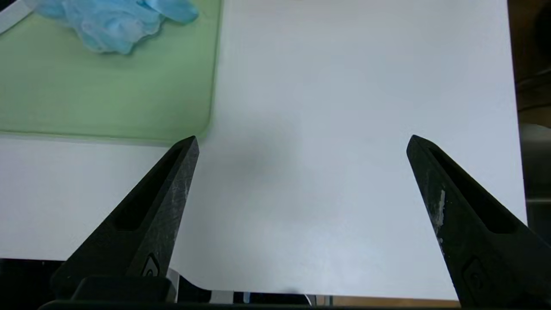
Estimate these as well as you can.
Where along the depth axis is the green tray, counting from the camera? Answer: The depth at the green tray is 13.8 inches.
